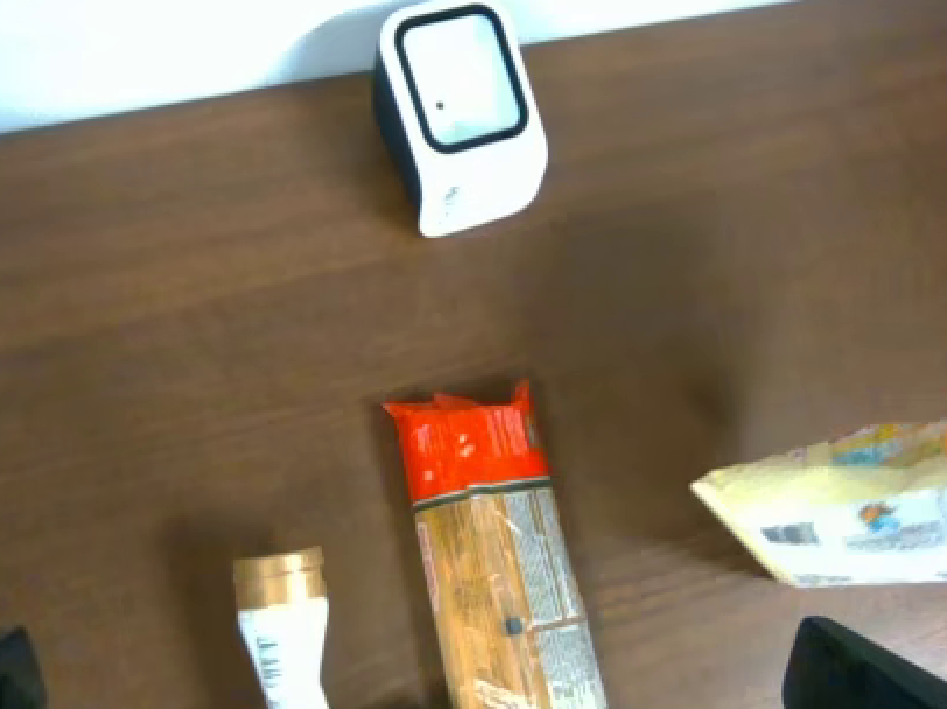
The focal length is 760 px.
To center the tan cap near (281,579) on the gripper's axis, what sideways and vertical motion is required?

7.2 cm to the left and 18.2 cm down

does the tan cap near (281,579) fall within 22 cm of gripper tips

no

